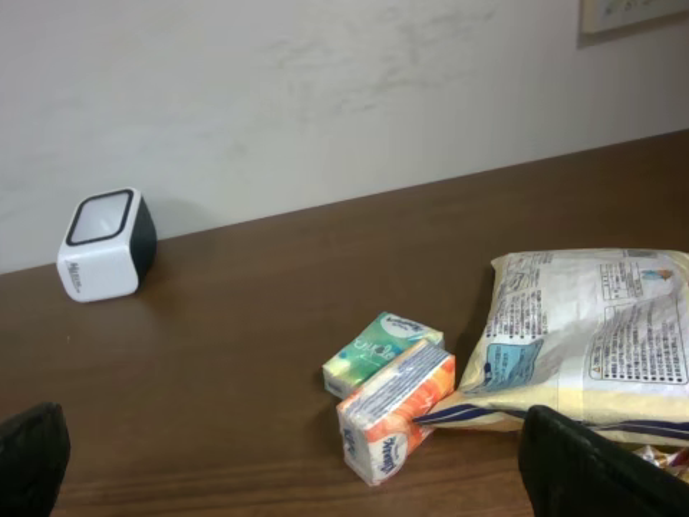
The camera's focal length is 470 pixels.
Measured left/right from the fingertips, the snack packet at 590,351 sits 0.14 m to the right.
The side offset from the fingertips to the green packet at 392,332 works out to 0.07 m to the right.
Along the gripper's pointing direction, the green packet at 392,332 lies ahead of the fingertips by 0.21 m.
The snack packet at 590,351 sits 0.22 m from the camera.
